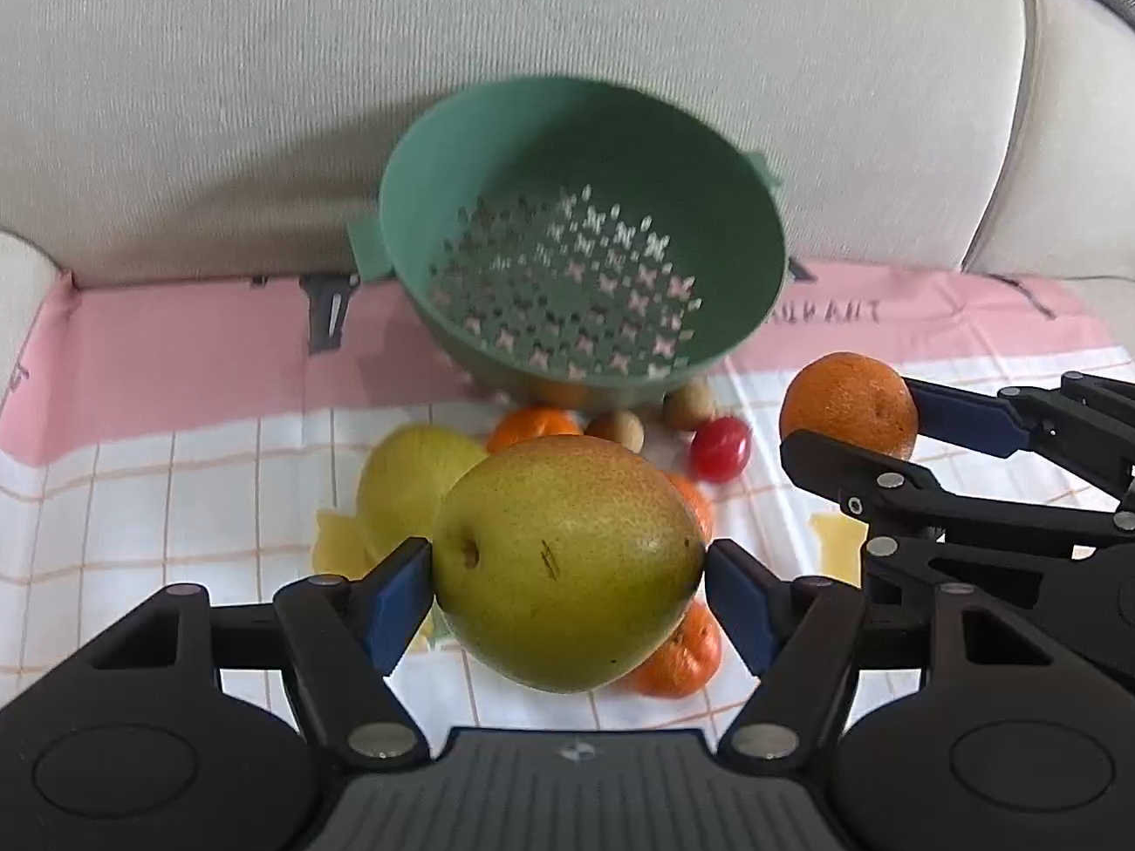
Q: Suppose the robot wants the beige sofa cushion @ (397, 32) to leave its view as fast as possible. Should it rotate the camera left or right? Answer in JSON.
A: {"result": "right"}
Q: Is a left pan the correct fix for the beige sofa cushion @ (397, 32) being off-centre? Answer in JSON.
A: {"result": "yes"}
